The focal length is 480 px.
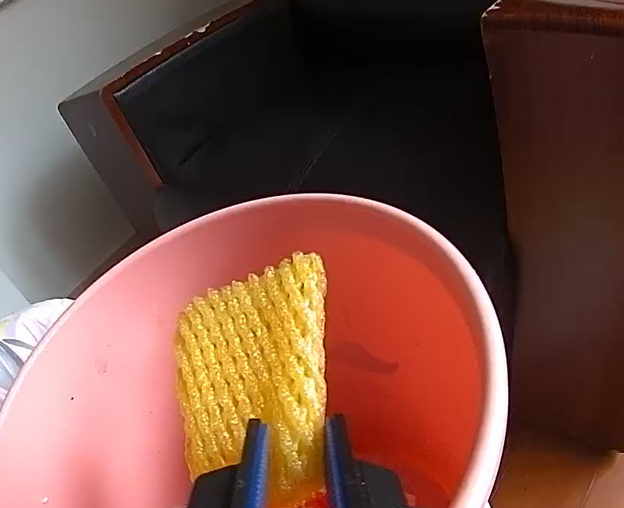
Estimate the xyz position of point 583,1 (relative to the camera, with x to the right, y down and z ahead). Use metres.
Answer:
(0.197, -0.190, 0.271)

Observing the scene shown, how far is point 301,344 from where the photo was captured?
0.14 metres

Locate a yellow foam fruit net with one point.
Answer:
(250, 356)

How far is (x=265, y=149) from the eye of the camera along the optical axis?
0.68 meters

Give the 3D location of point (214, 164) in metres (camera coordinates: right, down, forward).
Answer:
(-0.146, -0.137, 0.706)

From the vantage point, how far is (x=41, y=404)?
205 millimetres

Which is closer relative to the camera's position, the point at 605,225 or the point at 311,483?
the point at 311,483

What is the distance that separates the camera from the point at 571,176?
31.6 cm

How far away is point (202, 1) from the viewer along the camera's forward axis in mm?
1273

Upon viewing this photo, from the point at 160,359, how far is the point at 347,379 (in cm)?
11.8

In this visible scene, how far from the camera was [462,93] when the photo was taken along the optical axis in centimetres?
63.1

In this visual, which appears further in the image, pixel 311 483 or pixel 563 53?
pixel 563 53

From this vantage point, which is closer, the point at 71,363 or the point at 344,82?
the point at 71,363

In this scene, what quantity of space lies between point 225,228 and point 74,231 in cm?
106.6

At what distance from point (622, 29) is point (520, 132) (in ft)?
0.38

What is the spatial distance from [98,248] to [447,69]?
3.205 ft

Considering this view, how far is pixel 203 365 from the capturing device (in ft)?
0.47

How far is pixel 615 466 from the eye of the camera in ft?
1.62
